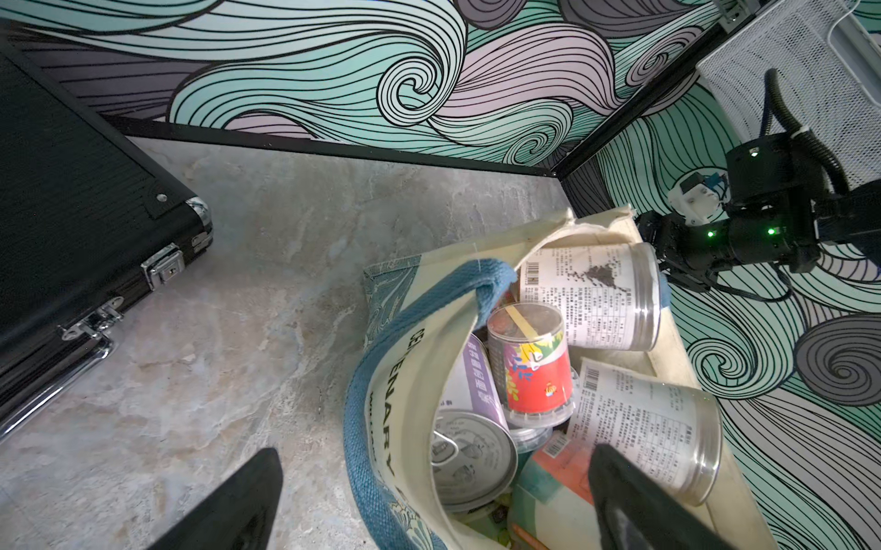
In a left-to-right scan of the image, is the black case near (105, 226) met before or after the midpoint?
before
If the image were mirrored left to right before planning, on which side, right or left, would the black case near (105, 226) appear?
right
